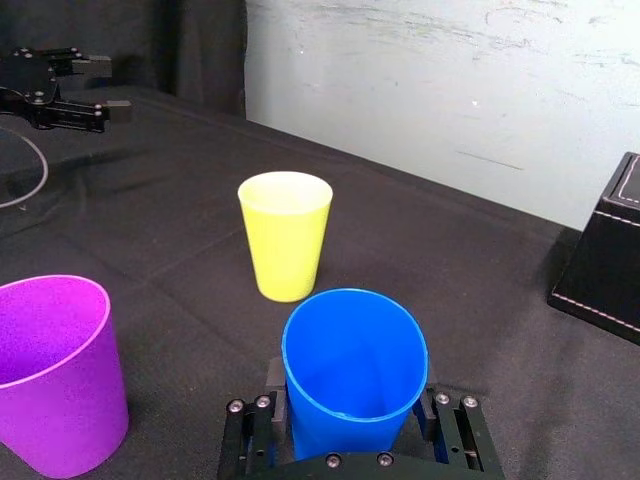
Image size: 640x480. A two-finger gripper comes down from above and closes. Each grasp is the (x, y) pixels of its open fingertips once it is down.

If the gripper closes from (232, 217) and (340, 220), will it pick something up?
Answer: Yes

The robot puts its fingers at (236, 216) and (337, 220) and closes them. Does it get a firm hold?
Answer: Yes

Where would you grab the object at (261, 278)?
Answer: [[226, 227], [343, 227]]

